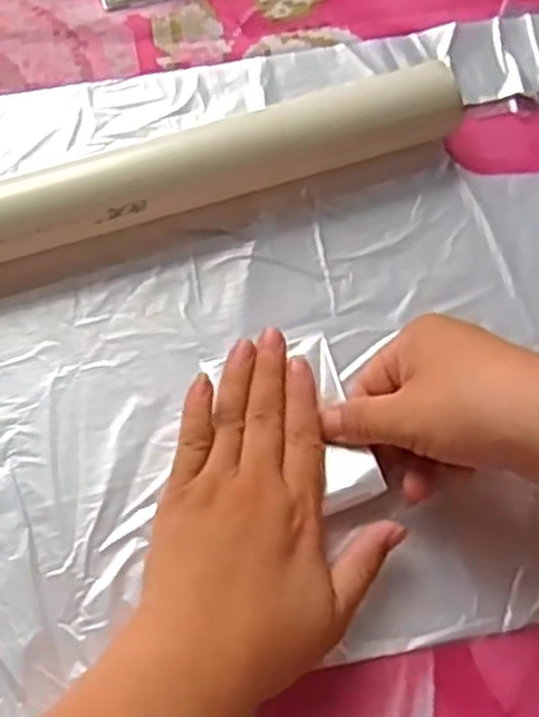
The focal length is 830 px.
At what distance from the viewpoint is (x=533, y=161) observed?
0.452 metres

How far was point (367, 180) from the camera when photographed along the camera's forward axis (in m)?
0.433

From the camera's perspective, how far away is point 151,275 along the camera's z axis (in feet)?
1.332

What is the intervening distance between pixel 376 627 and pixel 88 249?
8.41 inches

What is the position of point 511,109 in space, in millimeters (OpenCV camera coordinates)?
(128, -135, 454)

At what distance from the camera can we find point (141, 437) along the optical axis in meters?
0.388

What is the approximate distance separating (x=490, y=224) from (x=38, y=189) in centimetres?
22.8

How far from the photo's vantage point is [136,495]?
1.244 feet

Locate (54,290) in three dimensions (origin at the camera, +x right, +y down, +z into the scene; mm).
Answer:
(-107, -34, 399)

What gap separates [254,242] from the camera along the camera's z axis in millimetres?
418

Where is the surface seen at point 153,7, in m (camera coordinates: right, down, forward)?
(-0.065, -0.199, 0.446)

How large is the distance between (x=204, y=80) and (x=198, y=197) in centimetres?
7.9

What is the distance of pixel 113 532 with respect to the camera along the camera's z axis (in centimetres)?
37.5

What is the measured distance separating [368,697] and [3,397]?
0.205m

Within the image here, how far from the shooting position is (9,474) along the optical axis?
0.372m

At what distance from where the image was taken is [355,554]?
360mm

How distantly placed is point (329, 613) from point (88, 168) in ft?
0.718

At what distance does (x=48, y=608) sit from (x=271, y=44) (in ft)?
1.024
